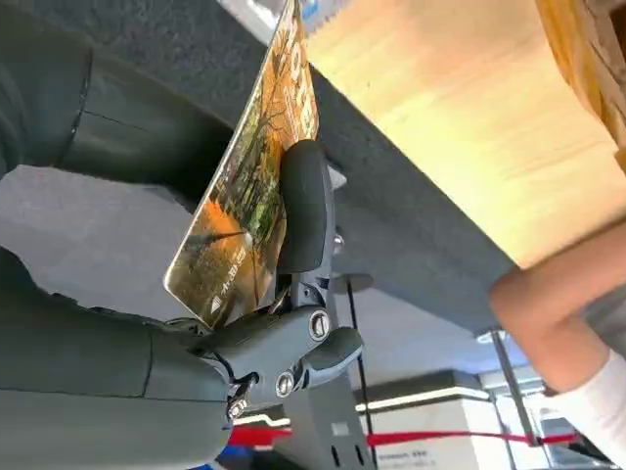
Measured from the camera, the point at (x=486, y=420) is 508 cm away.
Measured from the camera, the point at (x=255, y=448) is 116 cm away.
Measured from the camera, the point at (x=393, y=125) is 30 cm away.
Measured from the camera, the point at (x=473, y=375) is 550 cm away.
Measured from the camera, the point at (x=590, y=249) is 49 cm away.
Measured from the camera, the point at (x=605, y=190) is 42 cm away.
